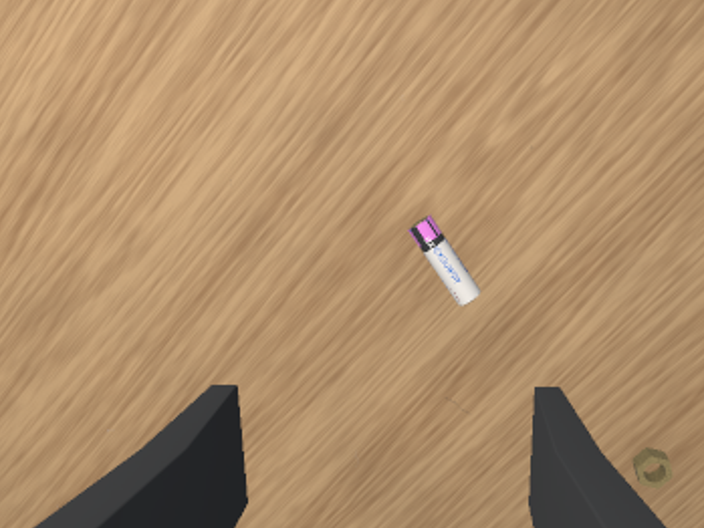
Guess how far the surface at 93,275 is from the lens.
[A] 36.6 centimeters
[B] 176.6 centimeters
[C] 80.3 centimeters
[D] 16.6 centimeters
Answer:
[A]
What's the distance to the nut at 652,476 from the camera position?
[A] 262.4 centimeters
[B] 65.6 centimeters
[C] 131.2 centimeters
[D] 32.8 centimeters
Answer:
[D]
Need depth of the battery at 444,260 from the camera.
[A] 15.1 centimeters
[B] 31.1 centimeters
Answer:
[B]
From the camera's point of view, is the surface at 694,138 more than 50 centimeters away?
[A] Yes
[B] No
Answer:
[B]
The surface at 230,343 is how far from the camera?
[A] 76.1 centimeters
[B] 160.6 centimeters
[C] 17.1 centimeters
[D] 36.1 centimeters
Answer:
[D]
